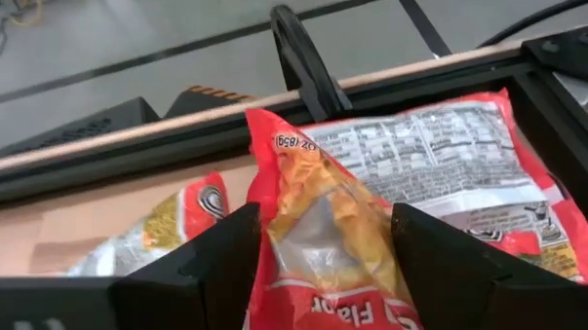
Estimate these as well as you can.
Quick one: pixel (409, 136) or pixel (529, 45), which is farther out from the camera? pixel (529, 45)
distance from pixel (529, 45) to pixel (232, 318)? Roughly is fine. ~22cm
Does the camera see pixel (109, 17) at a greater distance than pixel (101, 82)? Write 1 for yes and 0 for no. 1
